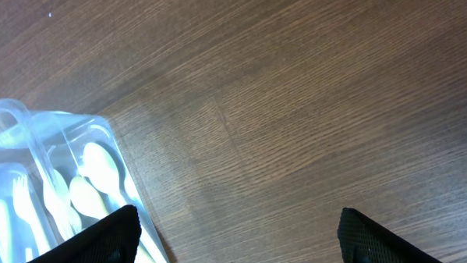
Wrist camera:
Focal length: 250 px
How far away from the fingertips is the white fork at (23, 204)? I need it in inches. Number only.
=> 13.8
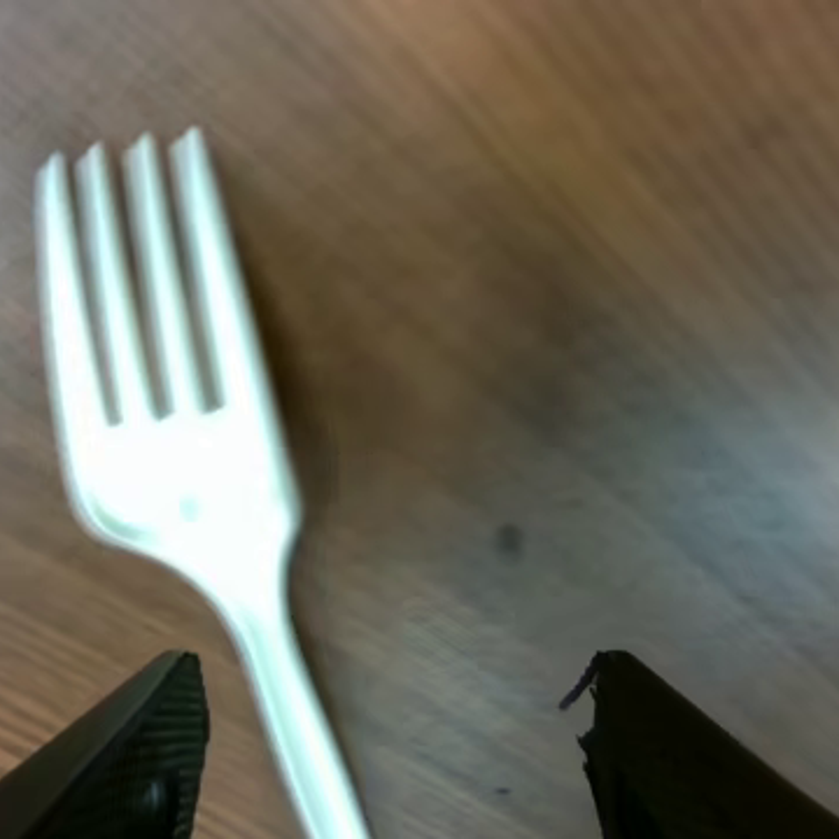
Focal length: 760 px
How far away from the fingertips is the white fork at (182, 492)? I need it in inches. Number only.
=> 1.7
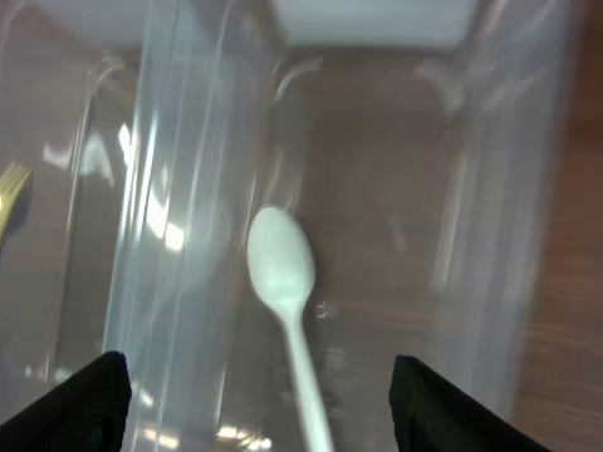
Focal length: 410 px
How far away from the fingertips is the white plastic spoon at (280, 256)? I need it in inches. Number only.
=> 4.8
